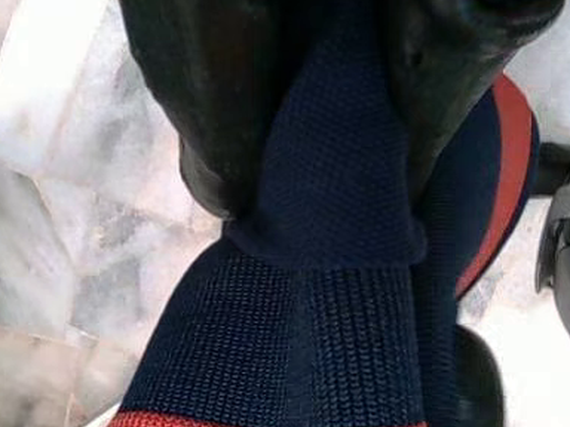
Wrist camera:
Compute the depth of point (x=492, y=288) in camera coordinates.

0.755m

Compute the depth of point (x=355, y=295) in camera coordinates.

0.066m

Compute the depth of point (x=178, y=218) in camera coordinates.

0.836m

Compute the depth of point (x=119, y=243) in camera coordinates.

0.865m

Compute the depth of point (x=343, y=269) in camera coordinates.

0.067m

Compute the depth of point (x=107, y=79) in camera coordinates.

0.783m

